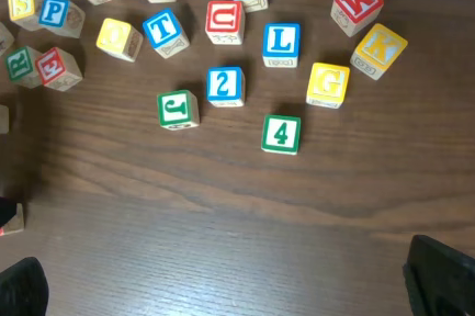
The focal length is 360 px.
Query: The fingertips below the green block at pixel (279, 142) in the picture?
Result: yes
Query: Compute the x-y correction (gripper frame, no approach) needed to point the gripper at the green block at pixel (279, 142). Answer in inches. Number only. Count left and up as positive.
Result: -2.1, -2.0
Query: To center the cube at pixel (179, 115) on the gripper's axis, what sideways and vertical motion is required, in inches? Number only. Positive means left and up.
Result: +1.3, -1.5
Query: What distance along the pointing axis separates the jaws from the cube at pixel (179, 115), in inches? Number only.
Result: 9.1
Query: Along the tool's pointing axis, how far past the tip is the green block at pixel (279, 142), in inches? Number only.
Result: 8.0
